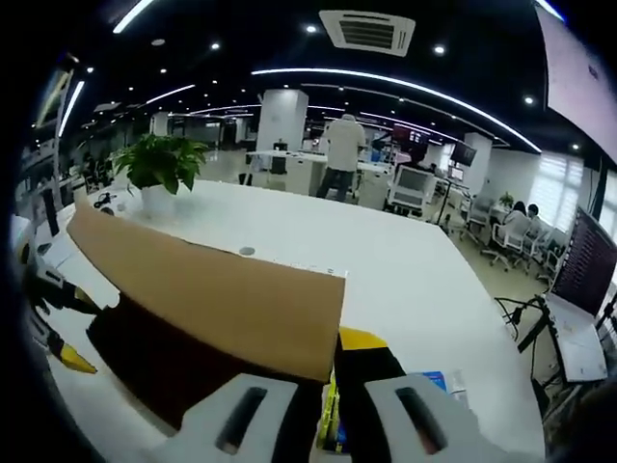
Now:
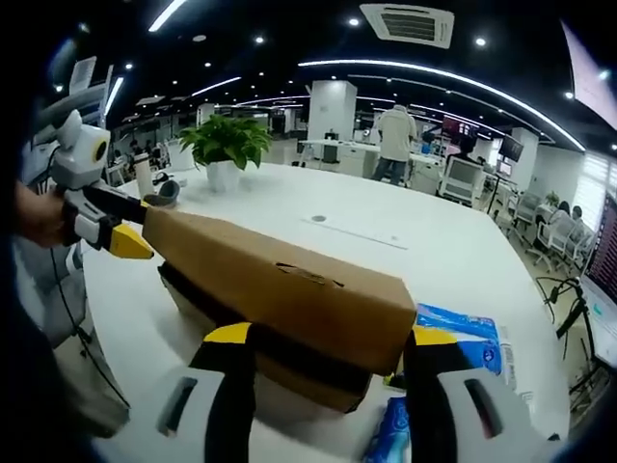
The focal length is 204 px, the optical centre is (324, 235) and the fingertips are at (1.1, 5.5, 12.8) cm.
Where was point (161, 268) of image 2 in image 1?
[89, 332]
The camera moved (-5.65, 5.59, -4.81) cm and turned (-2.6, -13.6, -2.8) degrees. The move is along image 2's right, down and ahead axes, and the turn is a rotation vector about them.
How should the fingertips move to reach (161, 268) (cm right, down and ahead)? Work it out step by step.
Same point in image 1: (89, 332)
Lens distortion: too large to triangulate
Estimated depth ~ 20.7 cm
Right of the camera ~ -22.1 cm
Down from the camera ~ 4.5 cm
Offset = (right, down, depth) - fingertips = (-22.1, 4.5, 20.7) - (1.1, 5.5, 12.8) = (-23.2, -1.0, 7.9) cm
Would closing now pinch that exact spot? no
